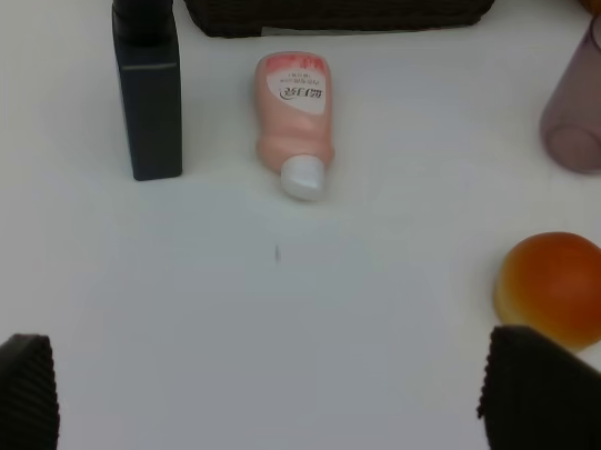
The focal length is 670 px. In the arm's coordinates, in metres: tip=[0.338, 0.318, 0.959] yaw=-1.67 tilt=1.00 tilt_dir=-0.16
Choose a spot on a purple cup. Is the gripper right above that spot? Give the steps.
Purple cup: pixel (572, 105)
Going straight down, the gripper lands: below the image
Offset right in the image ≈ 0.233 m
Offset up in the image ≈ 0.252 m
Image right, in the arm's axes = (cos(yaw), sin(yaw)) = (cos(-1.67), sin(-1.67)) = (-0.099, -0.995)
Image up, in the arm's axes = (-sin(yaw), cos(yaw)) = (0.995, -0.099)
Move = offset right × image right + offset up × image up = 0.233 × (-0.099, -0.995) + 0.252 × (0.995, -0.099) = (0.228, -0.257) m
Target = tip + move = (0.338, 0.318) + (0.228, -0.257) = (0.566, 0.061) m
Length of the move = √(0.228² + (-0.257)²) = 0.344 m
Lined up (within 0.02 m)? 0.344 ≥ 0.02, so no
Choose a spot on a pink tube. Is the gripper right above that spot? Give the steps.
Pink tube: pixel (292, 117)
Going straight down, the gripper lands: below the image
Offset right in the image ≈ 0.048 m
Offset up in the image ≈ 0.246 m
Image right, in the arm's axes = (cos(yaw), sin(yaw)) = (cos(-1.67), sin(-1.67)) = (-0.099, -0.995)
Image up, in the arm's axes = (-sin(yaw), cos(yaw)) = (0.995, -0.099)
Move = offset right × image right + offset up × image up = 0.048 × (-0.099, -0.995) + 0.246 × (0.995, -0.099) = (0.240, -0.072) m
Target = tip + move = (0.338, 0.318) + (0.240, -0.072) = (0.578, 0.246) m
Length of the move = √(0.240² + (-0.072)²) = 0.251 m
Lined up (within 0.02 m)? 0.251 ≥ 0.02, so no
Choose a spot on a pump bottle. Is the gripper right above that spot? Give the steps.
Pump bottle: pixel (148, 82)
Going straight down, the gripper lands: below the image
Offset right in the image ≈ -0.042 m
Offset up in the image ≈ 0.215 m
Image right, in the arm's axes = (cos(yaw), sin(yaw)) = (cos(-1.67), sin(-1.67)) = (-0.099, -0.995)
Image up, in the arm's axes = (-sin(yaw), cos(yaw)) = (0.995, -0.099)
Move = offset right × image right + offset up × image up = -0.042 × (-0.099, -0.995) + 0.215 × (0.995, -0.099) = (0.218, 0.021) m
Target = tip + move = (0.338, 0.318) + (0.218, 0.021) = (0.556, 0.339) m
Length of the move = √(0.218² + 0.021²) = 0.219 m
Lined up (within 0.02 m)? 0.219 ≥ 0.02, so no
